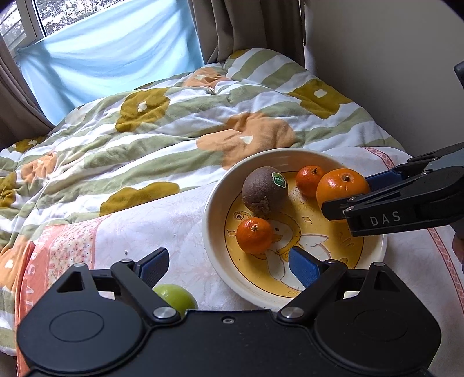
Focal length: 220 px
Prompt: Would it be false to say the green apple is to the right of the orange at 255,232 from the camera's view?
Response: yes

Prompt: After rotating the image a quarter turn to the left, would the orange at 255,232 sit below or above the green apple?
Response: above

